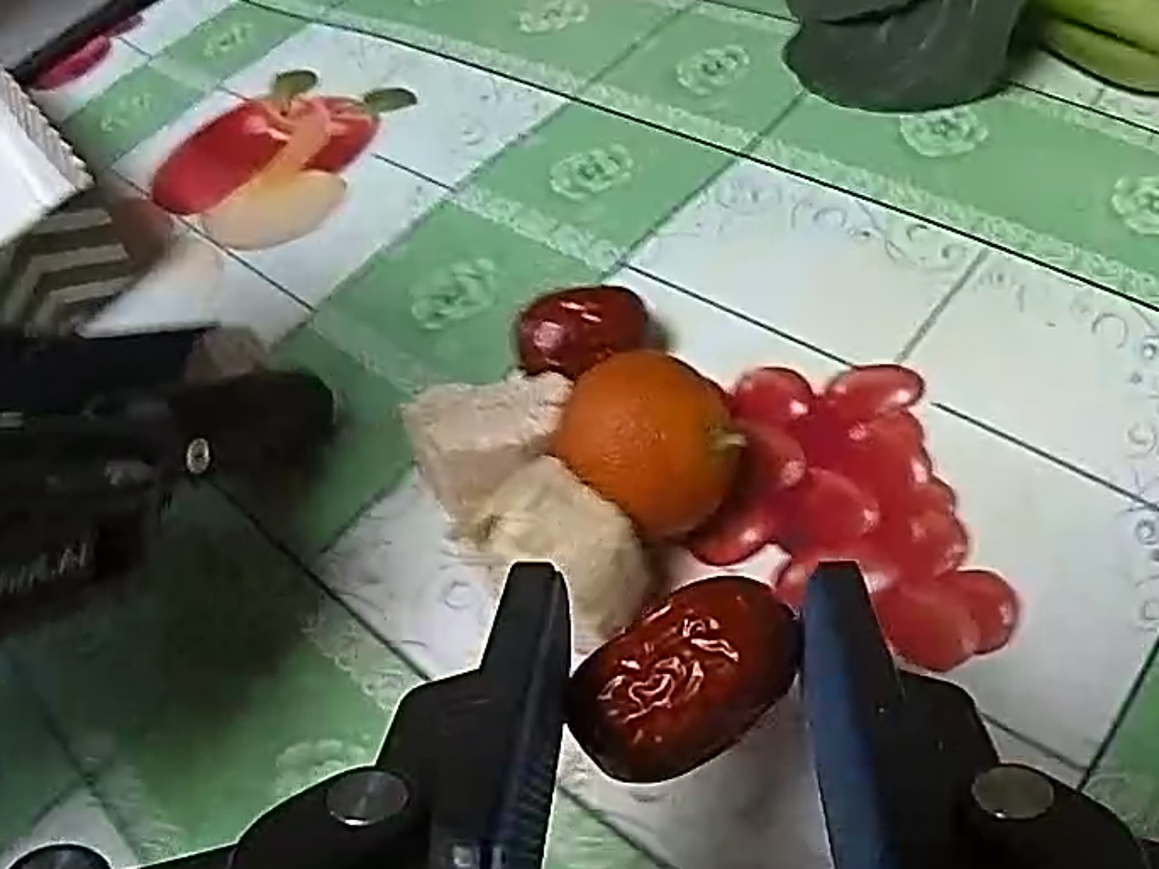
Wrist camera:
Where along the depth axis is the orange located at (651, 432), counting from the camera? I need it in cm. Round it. Estimated at 17 cm.
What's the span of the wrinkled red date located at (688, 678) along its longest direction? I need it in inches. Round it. It measures roughly 1 in.
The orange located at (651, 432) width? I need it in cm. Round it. It measures about 3 cm.
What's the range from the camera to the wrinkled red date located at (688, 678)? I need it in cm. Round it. About 11 cm.
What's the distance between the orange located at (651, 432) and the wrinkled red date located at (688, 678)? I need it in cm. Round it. roughly 6 cm
